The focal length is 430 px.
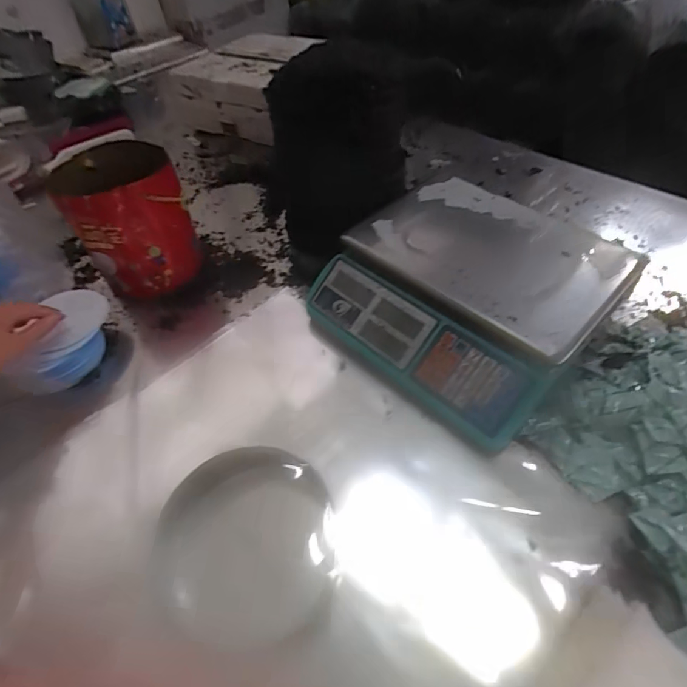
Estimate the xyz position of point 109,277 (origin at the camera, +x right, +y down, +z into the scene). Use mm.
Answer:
(-365, -104, 667)

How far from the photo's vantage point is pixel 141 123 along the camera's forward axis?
1301 mm

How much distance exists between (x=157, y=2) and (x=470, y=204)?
55.38 inches

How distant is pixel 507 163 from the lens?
2.874ft

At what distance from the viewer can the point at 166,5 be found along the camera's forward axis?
55.73 inches

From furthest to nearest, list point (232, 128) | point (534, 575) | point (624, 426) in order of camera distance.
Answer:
point (232, 128) → point (624, 426) → point (534, 575)

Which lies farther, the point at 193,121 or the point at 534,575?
the point at 193,121

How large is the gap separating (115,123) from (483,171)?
0.893 m

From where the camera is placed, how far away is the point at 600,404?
490 mm

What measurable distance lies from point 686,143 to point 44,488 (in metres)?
1.623

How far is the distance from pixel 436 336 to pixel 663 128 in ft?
3.733

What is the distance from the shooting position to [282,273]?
0.703 metres

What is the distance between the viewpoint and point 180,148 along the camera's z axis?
3.190 ft

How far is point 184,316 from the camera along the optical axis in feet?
2.176

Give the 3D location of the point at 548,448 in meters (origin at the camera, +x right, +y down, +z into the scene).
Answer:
(0.231, 0.118, 0.481)

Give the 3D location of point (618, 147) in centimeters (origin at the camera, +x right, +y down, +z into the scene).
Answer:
(79.8, -56.7, 123.9)

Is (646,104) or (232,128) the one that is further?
(646,104)

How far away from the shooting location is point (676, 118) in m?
1.118

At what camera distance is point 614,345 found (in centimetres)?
54.2

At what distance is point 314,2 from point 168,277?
4.693ft

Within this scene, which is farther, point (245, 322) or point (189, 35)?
point (189, 35)

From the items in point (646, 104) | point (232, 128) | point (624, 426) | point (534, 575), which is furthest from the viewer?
point (646, 104)

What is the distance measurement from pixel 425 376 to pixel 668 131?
1.177 metres
